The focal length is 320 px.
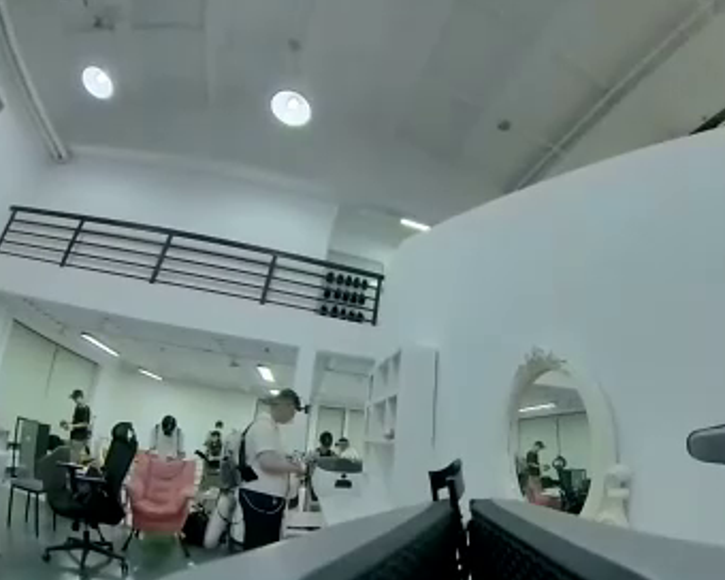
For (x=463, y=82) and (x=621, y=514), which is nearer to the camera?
(x=621, y=514)

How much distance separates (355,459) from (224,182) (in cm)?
453.1

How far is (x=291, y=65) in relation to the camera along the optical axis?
408.8 centimetres

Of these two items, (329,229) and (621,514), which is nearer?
(621,514)

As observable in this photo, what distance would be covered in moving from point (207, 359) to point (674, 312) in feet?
18.428

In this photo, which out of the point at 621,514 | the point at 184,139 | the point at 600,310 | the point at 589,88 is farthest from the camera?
the point at 184,139

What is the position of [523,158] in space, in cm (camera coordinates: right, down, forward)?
(248.7, -224.7, 473.5)

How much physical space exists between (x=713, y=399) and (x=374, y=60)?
4.894 m

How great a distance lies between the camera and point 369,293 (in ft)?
15.680

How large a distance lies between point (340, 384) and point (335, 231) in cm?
257.2

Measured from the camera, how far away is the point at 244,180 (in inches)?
207.34

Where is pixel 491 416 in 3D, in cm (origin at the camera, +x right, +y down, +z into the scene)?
(56.2, 56.7, 128.0)

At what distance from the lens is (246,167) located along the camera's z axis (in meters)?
5.264

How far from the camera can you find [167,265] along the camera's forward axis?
433.1 cm

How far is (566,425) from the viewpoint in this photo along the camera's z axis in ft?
2.755

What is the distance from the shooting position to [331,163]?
205.61 inches

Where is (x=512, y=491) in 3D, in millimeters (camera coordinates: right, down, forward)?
(534, 757, 961)

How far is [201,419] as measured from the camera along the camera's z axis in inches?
202.14

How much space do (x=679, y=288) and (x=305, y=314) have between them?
4007 mm

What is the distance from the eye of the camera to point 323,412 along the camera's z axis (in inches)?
211.23

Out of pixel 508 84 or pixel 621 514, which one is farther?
pixel 508 84

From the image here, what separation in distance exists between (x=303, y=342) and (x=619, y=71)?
5.644 metres

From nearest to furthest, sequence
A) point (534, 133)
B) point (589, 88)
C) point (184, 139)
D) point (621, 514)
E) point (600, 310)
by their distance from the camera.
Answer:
point (621, 514)
point (600, 310)
point (589, 88)
point (534, 133)
point (184, 139)
